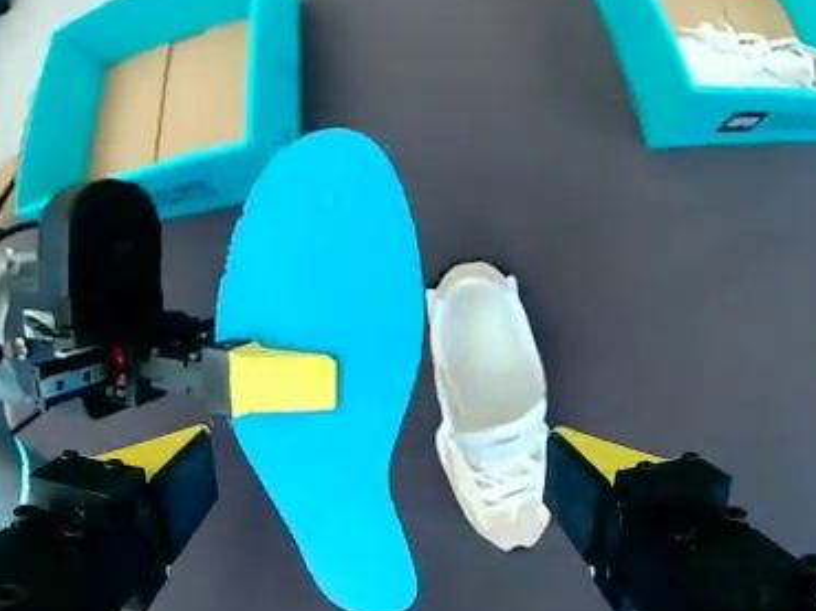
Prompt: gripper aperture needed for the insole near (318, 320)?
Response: 7.0 centimetres

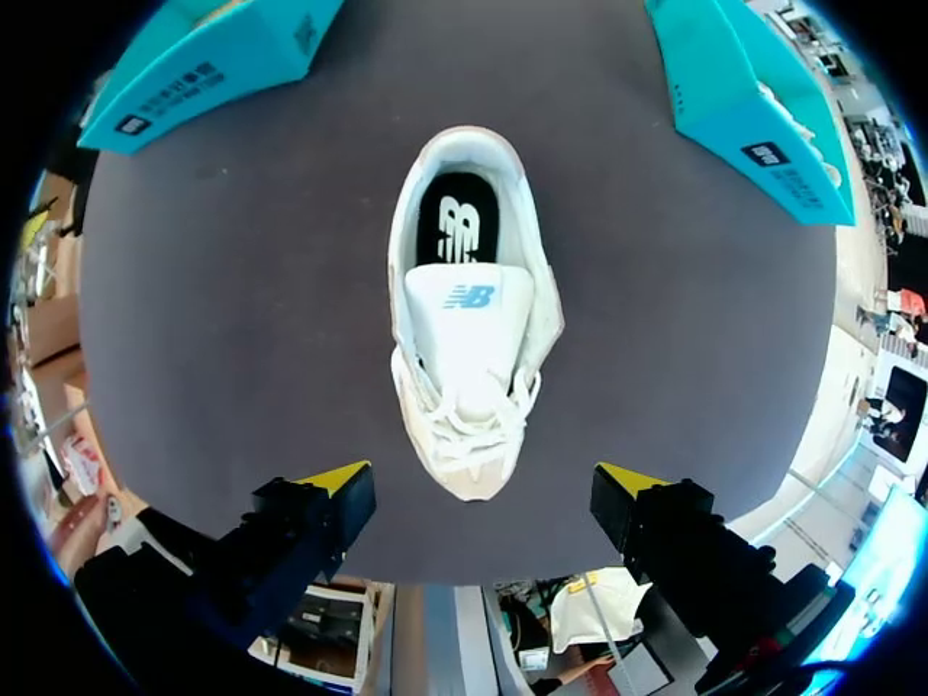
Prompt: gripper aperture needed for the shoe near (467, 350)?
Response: 9.2 centimetres

